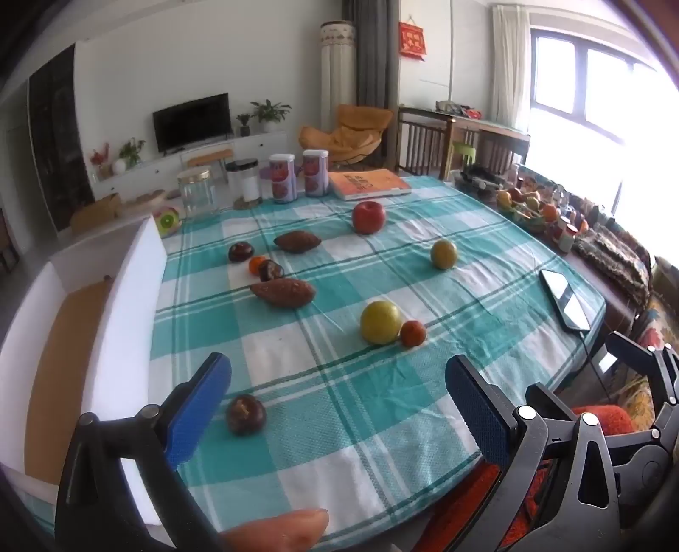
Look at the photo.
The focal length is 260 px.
[request] If a report wrongly lists one of the small orange fruit @ (413,334) or the red apple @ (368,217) as the smaller, which one does it list?
Options: the small orange fruit | the red apple
[reply] the red apple
[request] If this scene were split into depth-ordered layers for compositing, would the layer for the small orange fruit @ (413,334) sit above the layer for the red apple?
Options: no | yes
[reply] yes
[request] Rebuilding this photo as paper cutout layers, should the red apple be placed in front of the small orange fruit @ (413,334)?
Options: yes | no
[reply] no
